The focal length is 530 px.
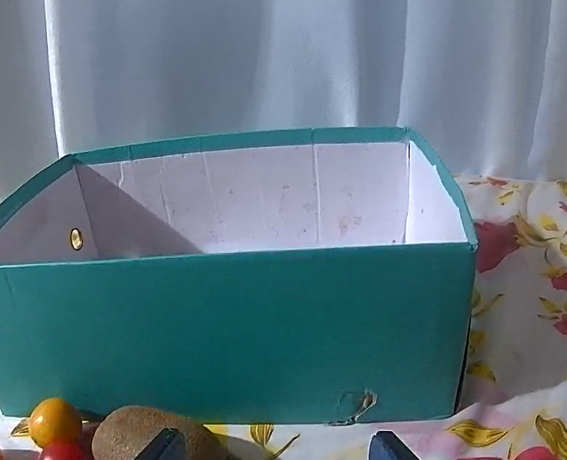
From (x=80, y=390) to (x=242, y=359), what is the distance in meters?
0.099

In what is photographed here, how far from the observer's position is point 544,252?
435 mm

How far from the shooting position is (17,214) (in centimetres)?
35.8

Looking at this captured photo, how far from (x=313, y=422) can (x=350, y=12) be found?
382 millimetres

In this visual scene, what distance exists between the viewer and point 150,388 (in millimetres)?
276

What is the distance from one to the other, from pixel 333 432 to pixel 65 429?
5.79 inches

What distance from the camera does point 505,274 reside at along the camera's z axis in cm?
40.4

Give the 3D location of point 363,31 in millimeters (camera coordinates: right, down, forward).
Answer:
(78, -196, 501)

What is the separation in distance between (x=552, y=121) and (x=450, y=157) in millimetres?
130

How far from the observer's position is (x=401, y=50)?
20.31 inches

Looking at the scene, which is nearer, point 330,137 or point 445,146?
point 330,137

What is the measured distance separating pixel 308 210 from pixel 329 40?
181mm

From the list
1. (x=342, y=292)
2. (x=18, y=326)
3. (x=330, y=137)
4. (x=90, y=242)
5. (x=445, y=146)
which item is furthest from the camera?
(x=445, y=146)

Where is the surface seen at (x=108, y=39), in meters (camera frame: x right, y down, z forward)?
(-0.162, -0.185, 0.472)

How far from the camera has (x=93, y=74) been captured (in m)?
0.483

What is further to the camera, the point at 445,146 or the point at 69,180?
the point at 445,146

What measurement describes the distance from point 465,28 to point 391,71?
0.091 metres

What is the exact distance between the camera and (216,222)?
1.500 feet

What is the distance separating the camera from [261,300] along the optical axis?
0.809ft

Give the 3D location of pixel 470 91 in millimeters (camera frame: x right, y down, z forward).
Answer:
(195, -151, 537)

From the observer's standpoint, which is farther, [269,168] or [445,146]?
[445,146]

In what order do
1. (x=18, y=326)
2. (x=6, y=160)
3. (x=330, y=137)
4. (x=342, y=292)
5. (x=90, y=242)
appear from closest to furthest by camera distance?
(x=342, y=292), (x=18, y=326), (x=330, y=137), (x=90, y=242), (x=6, y=160)

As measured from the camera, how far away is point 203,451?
0.758 feet
